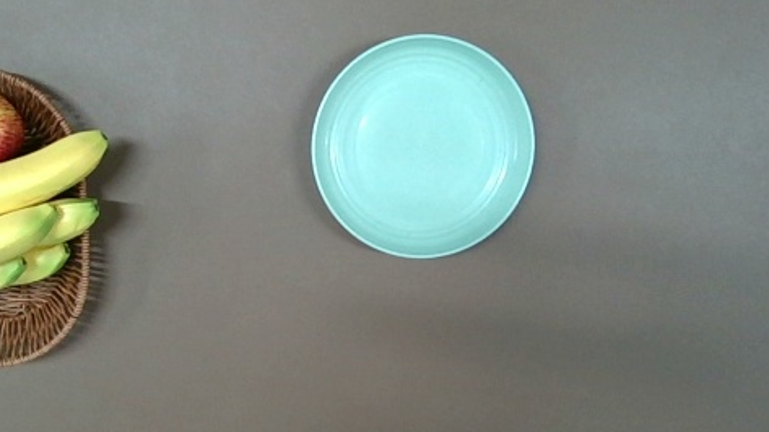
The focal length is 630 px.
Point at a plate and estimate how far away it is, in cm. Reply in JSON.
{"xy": [421, 145], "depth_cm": 58.3}
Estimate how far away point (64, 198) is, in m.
0.576
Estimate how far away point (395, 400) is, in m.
0.630
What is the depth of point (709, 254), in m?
0.601
